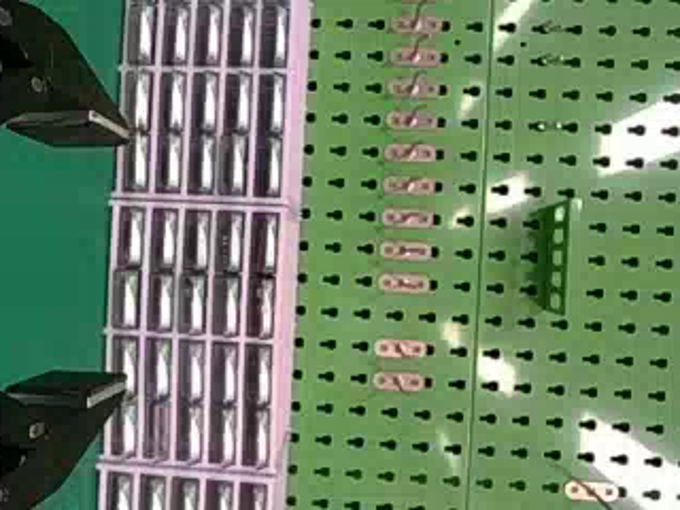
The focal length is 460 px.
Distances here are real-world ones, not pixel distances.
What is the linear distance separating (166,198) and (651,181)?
694 millimetres

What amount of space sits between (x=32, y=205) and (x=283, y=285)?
0.943 feet

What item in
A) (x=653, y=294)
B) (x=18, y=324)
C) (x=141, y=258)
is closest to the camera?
(x=18, y=324)

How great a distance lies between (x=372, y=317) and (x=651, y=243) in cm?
43.0

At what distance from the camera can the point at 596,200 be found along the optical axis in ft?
2.29

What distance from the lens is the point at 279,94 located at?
1.821ft

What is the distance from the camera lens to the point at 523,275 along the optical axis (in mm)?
698

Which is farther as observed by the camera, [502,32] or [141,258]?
[502,32]

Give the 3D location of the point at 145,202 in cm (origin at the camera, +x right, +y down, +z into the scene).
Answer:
(-24.1, -6.4, 56.2)

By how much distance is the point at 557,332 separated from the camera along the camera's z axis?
695 millimetres

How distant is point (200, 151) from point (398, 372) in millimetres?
426

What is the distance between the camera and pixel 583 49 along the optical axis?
700 mm

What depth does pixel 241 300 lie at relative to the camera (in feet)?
1.82

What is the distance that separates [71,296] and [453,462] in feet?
1.90

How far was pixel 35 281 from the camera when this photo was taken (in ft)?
1.51

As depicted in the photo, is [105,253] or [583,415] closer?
[105,253]

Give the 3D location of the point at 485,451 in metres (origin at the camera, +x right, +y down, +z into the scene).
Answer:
(0.224, 0.303, 0.707)

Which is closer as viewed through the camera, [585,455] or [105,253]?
[105,253]

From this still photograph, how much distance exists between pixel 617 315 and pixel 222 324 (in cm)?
57.6

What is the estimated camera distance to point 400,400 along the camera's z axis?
2.298 ft

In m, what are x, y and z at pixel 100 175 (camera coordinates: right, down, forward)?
(-0.290, -0.096, 0.546)

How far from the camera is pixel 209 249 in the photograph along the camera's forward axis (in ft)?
1.83

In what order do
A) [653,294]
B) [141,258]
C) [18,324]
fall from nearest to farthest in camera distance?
[18,324], [141,258], [653,294]
